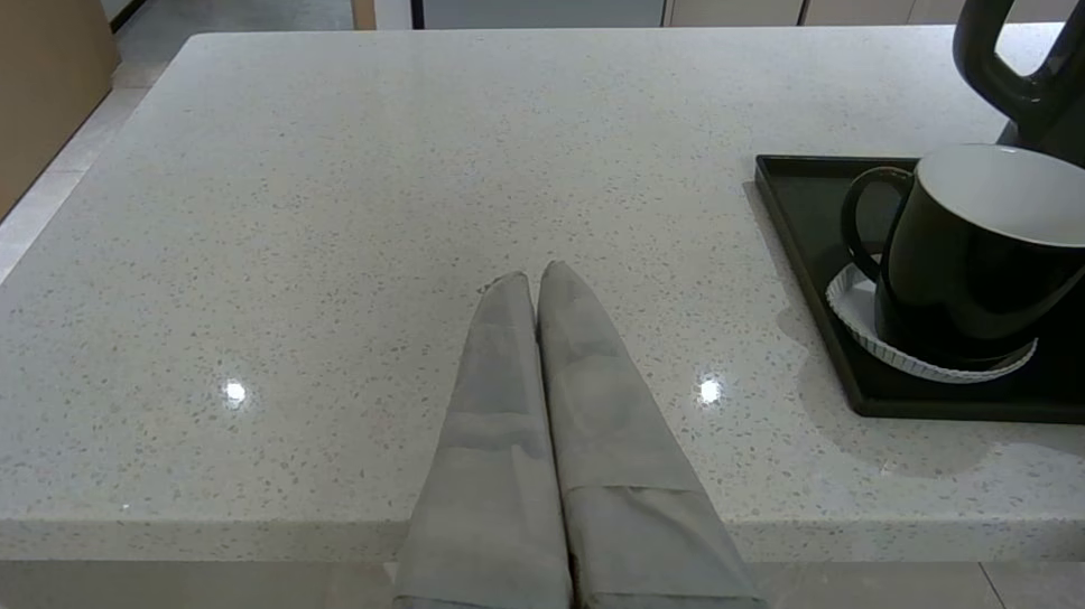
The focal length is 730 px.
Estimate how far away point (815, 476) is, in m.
0.343
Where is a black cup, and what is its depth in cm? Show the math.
Pixel: (1011, 218)
Opposite edges: (960, 146), (1030, 339)
Size in pixels = √((1030 − 960)² + (339 − 146)²) = 205 px
Real size ≈ 10.3 cm
Depth = focal length × real size / size in pixels = 730 × 10.3 / 205 = 36.7 cm
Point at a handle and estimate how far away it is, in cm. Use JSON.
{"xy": [862, 260], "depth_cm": 39.1}
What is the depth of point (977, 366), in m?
0.367
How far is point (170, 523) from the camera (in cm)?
32.9
